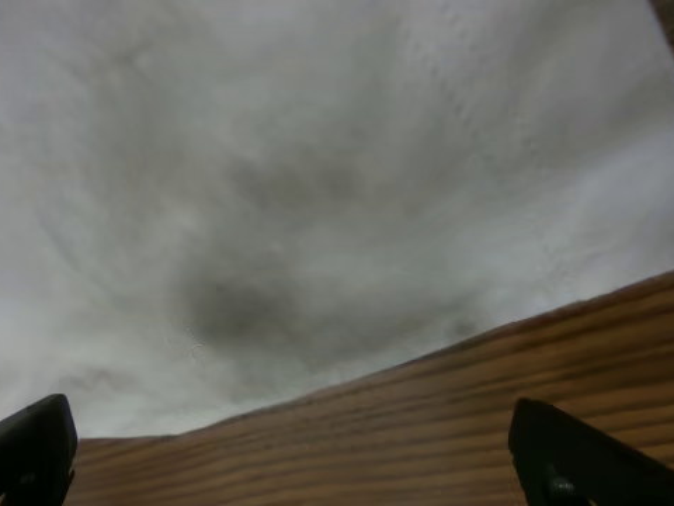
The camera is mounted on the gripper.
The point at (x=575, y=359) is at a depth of 10.4 cm.
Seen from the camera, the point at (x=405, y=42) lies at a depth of 7.0 cm.
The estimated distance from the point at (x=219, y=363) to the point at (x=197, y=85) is 7.8 cm.
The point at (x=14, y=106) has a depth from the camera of 8.7 cm.
